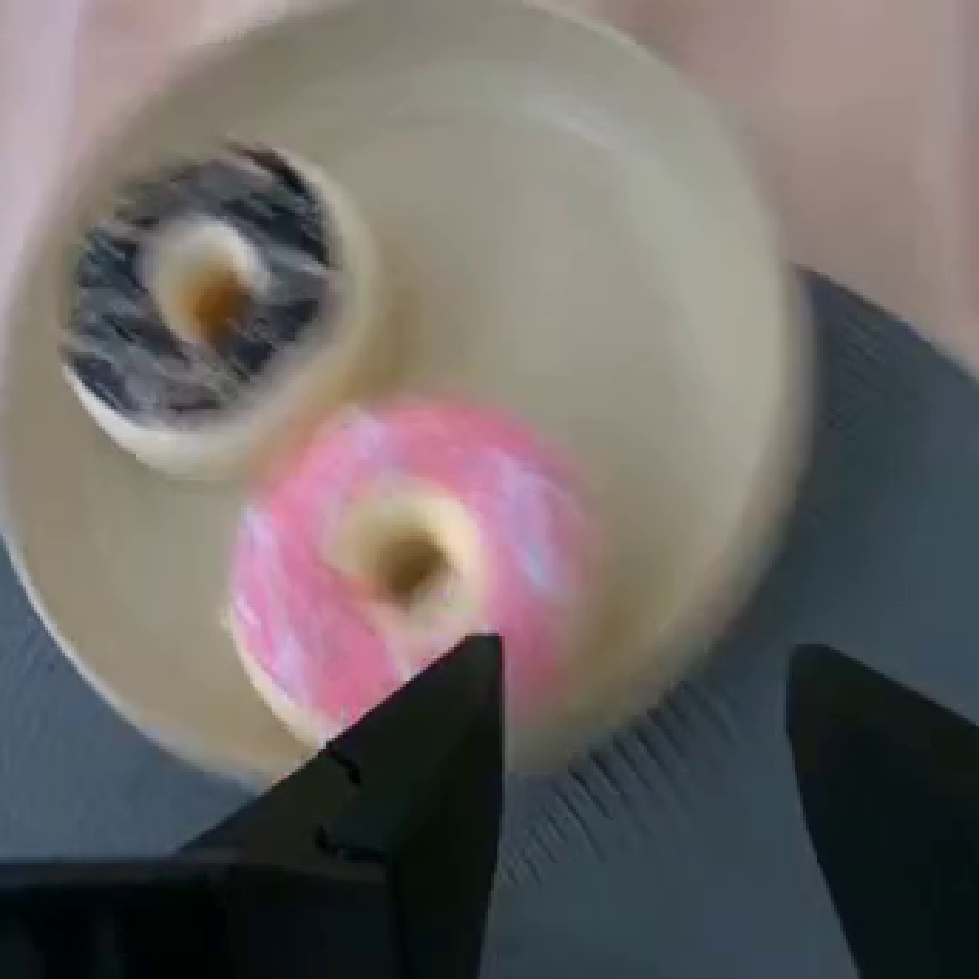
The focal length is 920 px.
<question>The tiny donut at (x=222, y=299) width, in centimeters? Format: JSON</question>
<answer>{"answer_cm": 8.0}</answer>
<question>What depth does the camera see the round beige plate at, in centimeters? Format: JSON</question>
<answer>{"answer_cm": 23.9}</answer>
<question>Measure the pink frosted donut at (x=412, y=534) to the round beige plate at (x=540, y=166), straight line. Report lengths in centimeters. Format: JSON</question>
<answer>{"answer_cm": 10.6}</answer>
